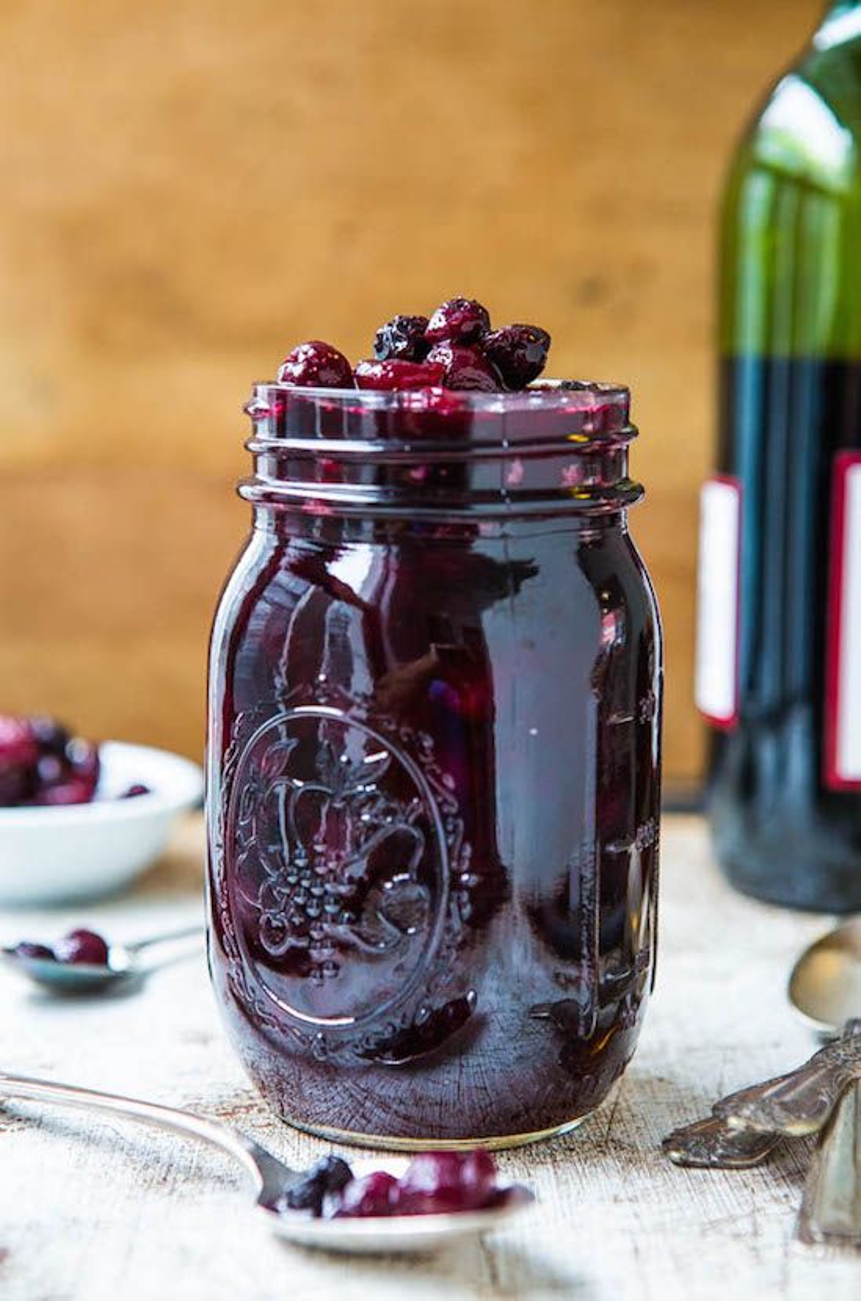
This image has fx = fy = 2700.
the jar filled with dark berry sauce located at (433,765)_width = 7 cm
the wine bottle label located at (719,601) z-depth = 65 cm
physically larger of the jar lip located at (452,398), the jar filled with dark berry sauce located at (433,765) = the jar filled with dark berry sauce
